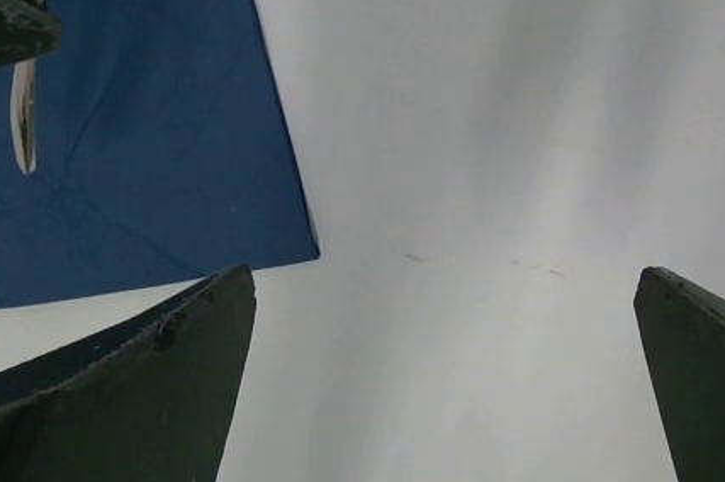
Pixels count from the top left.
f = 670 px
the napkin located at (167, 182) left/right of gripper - Left.
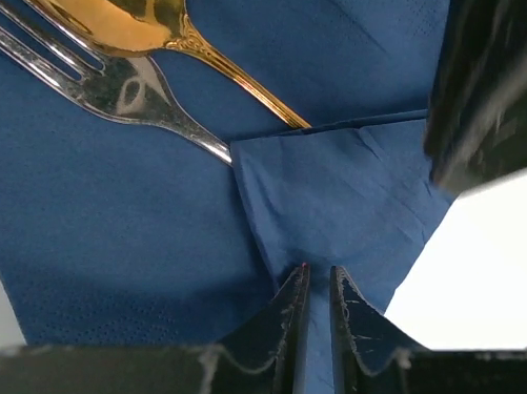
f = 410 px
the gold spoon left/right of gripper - Left.
